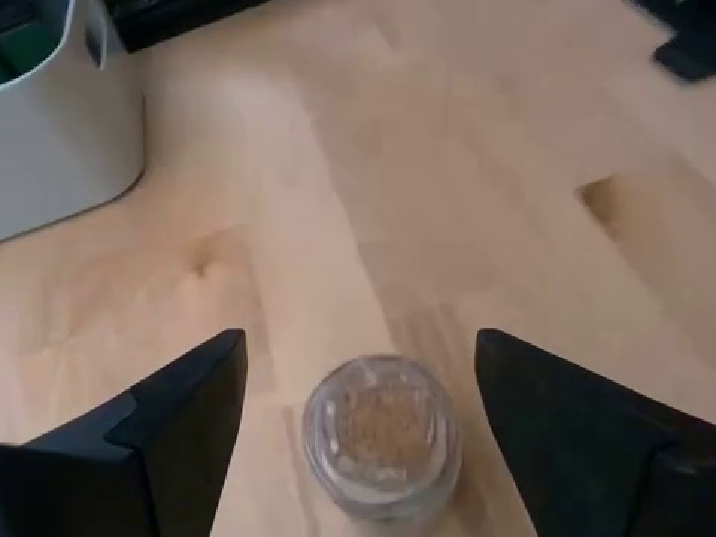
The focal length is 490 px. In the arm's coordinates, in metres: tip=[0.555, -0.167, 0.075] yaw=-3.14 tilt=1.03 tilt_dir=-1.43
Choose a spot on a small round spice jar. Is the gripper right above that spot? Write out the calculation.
Small round spice jar: pixel (381, 427)
Going straight down, the gripper lands at: (368, 385)
Gap right in the picture ~ 0.002 m
Gap up in the picture ~ -0.010 m
Picture right, in the arm's axes = (cos(yaw), sin(yaw)) = (cos(-3.14), sin(-3.14)) = (-1.000, -0.002)
Picture up, in the arm's axes = (-sin(yaw), cos(yaw)) = (0.002, -1.000)
Move = gap right * picture right + gap up * picture up = 0.002 * (-1.000, -0.002) + (-0.010) * (0.002, -1.000) = (-0.002, 0.010) m
New position = tip + move = (0.555, -0.167) + (-0.002, 0.010) = (0.553, -0.157) m
Distance to move = sqrt((-0.002)**2 + 0.010**2) = 0.010 m
Lined up (within 0.02 m)? 0.010 < 0.02, so yes
